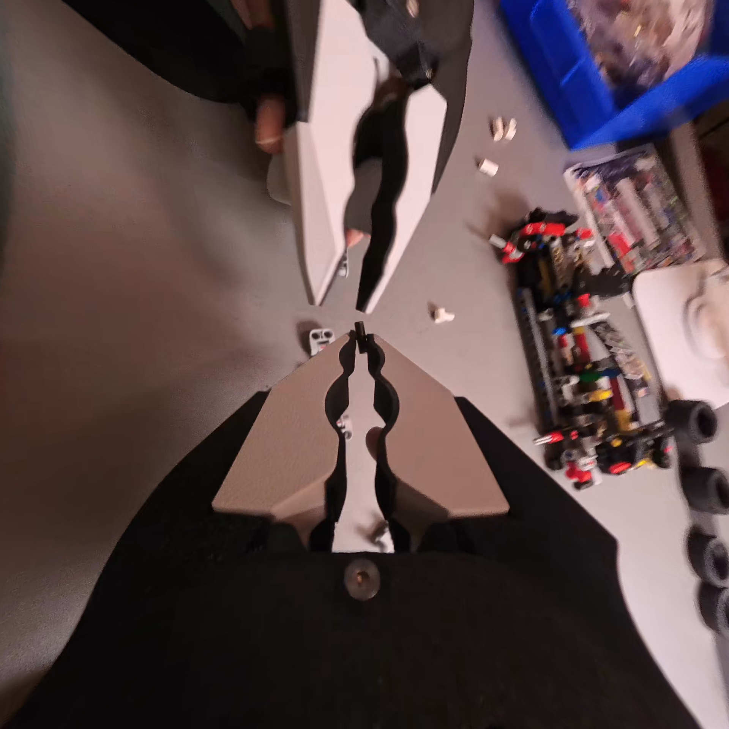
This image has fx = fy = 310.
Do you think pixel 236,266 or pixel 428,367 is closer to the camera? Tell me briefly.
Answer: Out of pixel 236,266 and pixel 428,367, closest to the camera is pixel 236,266.
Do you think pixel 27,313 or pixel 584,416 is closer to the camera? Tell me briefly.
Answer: Out of pixel 27,313 and pixel 584,416, closest to the camera is pixel 27,313.
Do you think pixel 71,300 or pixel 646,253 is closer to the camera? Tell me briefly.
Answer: Out of pixel 71,300 and pixel 646,253, closest to the camera is pixel 71,300.
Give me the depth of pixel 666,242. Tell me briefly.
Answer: From the viewpoint of this photo, pixel 666,242 is 38 cm away.
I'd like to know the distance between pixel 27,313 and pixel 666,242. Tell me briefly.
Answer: A straight line from pixel 27,313 to pixel 666,242 would be 60 cm long.
